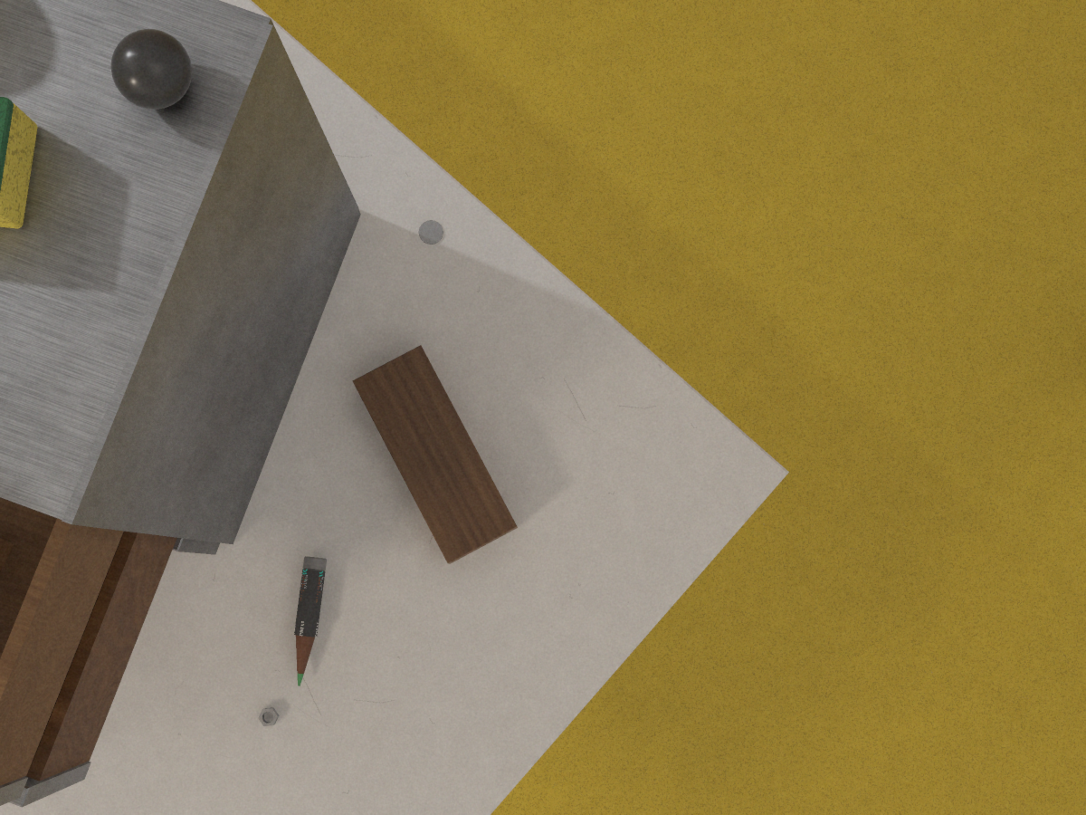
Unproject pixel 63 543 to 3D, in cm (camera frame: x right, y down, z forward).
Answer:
(-25.1, 7.1, 71.5)

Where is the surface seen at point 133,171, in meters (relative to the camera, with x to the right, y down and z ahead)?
(-0.213, -0.123, 0.710)

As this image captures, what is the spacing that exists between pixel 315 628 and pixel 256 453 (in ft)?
0.46

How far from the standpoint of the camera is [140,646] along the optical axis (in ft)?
3.43

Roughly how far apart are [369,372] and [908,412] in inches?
44.92

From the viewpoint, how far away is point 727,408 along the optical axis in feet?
6.46

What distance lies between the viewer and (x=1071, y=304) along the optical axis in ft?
6.54

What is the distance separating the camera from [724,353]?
6.498 feet

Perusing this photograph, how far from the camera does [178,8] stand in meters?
0.72

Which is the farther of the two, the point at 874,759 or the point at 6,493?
the point at 874,759

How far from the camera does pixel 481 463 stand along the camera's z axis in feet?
3.39

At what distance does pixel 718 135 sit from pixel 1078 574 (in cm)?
81.9

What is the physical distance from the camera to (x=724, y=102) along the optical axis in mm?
2029

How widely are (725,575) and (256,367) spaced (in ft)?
3.72

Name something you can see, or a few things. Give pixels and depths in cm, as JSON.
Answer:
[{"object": "marker", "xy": [309, 610], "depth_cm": 103.3}, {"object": "coin", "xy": [431, 232], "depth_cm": 108.7}]

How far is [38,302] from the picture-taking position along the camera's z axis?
27.59 inches

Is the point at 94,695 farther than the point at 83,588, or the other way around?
the point at 94,695

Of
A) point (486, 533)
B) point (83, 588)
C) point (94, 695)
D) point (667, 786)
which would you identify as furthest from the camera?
point (667, 786)
